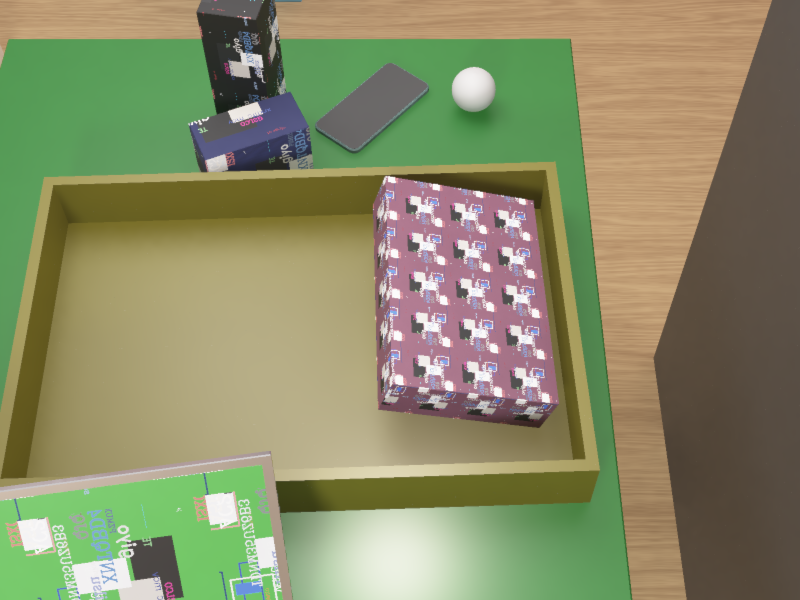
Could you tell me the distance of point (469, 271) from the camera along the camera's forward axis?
1.256m

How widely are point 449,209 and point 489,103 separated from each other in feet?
0.787

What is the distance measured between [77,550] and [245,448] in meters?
0.243

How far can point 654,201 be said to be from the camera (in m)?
2.511

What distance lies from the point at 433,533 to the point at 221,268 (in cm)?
41.3

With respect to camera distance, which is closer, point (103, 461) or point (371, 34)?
point (103, 461)

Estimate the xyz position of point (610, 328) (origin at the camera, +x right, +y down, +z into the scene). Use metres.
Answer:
(0.426, 0.058, 2.325)

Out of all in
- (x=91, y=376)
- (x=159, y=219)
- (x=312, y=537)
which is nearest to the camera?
(x=312, y=537)

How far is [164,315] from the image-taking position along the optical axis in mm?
1319

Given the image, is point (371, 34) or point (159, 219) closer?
point (159, 219)

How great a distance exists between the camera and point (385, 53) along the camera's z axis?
1.563m

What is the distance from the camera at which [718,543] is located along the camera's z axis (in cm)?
179.7

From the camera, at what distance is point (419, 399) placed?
46.15 inches

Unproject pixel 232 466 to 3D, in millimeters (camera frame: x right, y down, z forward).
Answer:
(-147, 146, 1010)

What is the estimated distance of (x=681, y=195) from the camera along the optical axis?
252.0cm

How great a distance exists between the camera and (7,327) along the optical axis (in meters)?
1.316

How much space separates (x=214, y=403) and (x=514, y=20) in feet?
6.049
